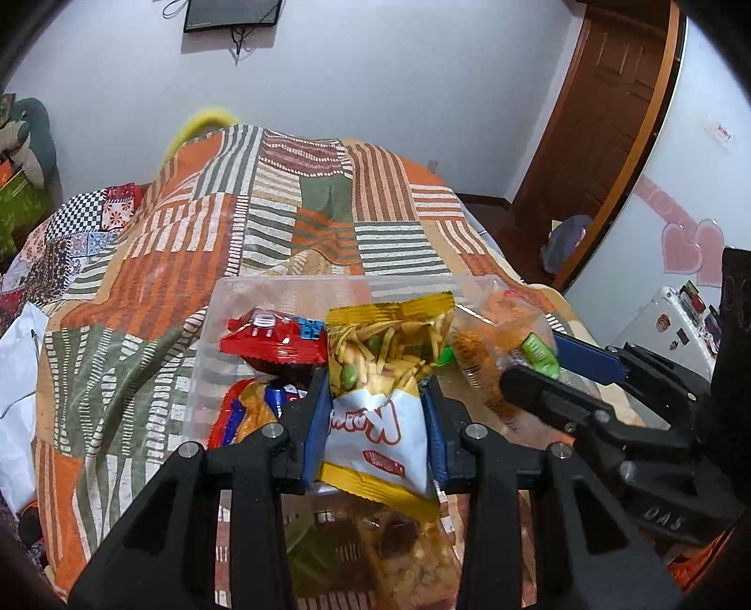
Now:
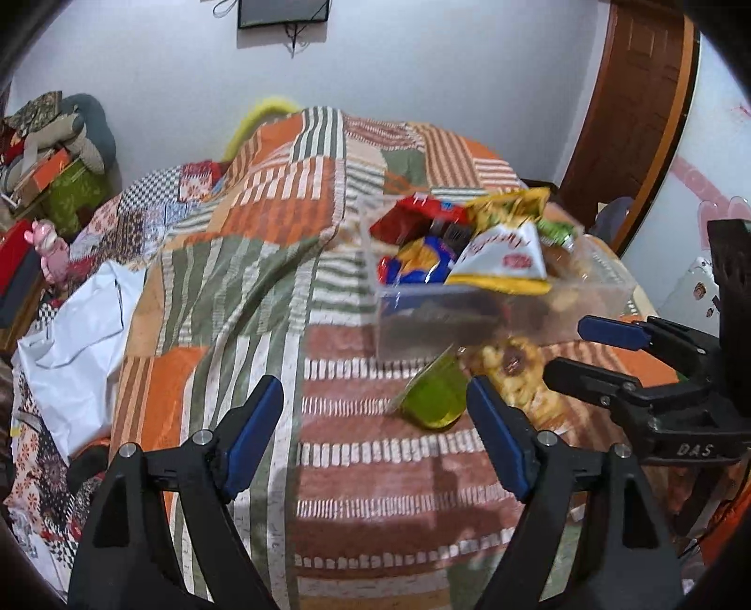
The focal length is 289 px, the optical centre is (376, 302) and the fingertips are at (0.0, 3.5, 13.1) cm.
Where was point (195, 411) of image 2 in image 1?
[88, 524]
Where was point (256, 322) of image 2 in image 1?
[120, 440]
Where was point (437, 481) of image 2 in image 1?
out of view
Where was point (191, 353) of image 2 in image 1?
[71, 463]
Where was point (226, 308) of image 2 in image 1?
[92, 420]
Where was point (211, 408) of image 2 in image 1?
[99, 524]
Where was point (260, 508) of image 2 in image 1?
out of view
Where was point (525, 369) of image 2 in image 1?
[415, 545]
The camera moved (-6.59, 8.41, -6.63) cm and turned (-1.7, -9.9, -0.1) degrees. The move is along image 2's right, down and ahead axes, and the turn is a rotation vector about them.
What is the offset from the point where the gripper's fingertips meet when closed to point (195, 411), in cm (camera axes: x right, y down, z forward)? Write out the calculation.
Same point in image 1: (88, 524)
Lens distortion: too large to triangulate
Estimated depth ≈ 18.5 cm
Right of the camera ≈ -14.3 cm
Down from the camera ≈ 8.6 cm
Offset = (right, down, depth) - fingertips = (-14.3, 8.6, 18.5) - (0.0, 3.5, 13.1) = (-14.3, 5.1, 5.4) cm
Between the fingers? no
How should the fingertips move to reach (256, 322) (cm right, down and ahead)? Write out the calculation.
Same point in image 1: (120, 440)
Lens distortion: too large to triangulate
Estimated depth ≈ 23.6 cm
Right of the camera ≈ -10.4 cm
Down from the camera ≈ 1.7 cm
Offset = (right, down, depth) - fingertips = (-10.4, 1.7, 23.6) - (0.0, 3.5, 13.1) = (-10.4, -1.8, 10.5) cm
Between the fingers? no
